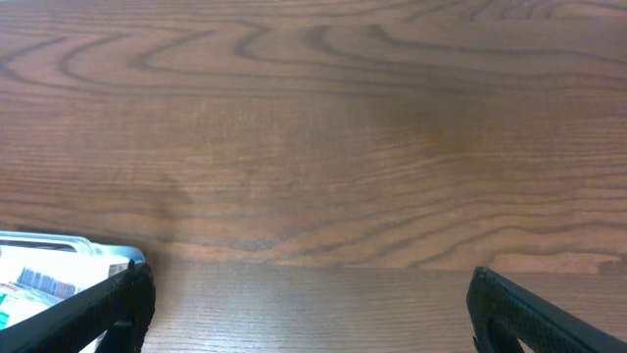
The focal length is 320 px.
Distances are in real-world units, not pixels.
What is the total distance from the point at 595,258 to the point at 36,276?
1.829 feet

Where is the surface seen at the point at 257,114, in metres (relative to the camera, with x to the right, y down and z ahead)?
(-0.063, -0.072, 0.375)

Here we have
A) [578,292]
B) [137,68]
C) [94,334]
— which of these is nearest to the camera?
[94,334]

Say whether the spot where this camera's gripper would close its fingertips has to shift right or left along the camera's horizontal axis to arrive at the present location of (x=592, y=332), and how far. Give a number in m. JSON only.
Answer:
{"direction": "right", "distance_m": 0.054}

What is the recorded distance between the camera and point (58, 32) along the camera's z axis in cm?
42.7

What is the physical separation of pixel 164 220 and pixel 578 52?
50.7 cm

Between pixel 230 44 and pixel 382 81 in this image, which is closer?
pixel 382 81

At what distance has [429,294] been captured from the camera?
12.39 inches

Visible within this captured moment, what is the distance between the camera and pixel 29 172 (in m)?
0.38

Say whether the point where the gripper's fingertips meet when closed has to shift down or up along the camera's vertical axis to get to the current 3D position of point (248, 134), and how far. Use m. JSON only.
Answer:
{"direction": "up", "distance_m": 0.082}

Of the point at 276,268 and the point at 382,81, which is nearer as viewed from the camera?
the point at 276,268

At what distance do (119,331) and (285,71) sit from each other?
346 mm

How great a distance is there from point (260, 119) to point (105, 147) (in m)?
0.19

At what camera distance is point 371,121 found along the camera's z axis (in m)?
0.36

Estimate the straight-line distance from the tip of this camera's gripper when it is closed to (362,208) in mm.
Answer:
251

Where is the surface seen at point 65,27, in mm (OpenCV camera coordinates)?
(-333, -200, 427)

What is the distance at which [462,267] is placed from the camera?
318 millimetres

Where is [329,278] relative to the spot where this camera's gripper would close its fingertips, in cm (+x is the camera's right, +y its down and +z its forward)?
(2.0, 7.2, 23.2)

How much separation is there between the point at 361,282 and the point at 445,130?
0.616 ft

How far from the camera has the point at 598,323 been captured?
297mm

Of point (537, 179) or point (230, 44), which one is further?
point (230, 44)

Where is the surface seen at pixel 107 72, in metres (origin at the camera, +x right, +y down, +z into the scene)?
(-0.262, -0.133, 0.406)

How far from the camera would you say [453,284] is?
12.40 inches

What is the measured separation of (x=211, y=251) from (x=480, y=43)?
15.33 inches

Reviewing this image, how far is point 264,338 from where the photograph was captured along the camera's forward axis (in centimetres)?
31.9

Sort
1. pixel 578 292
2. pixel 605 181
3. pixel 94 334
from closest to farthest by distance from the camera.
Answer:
pixel 94 334
pixel 578 292
pixel 605 181

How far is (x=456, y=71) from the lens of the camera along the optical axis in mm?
366
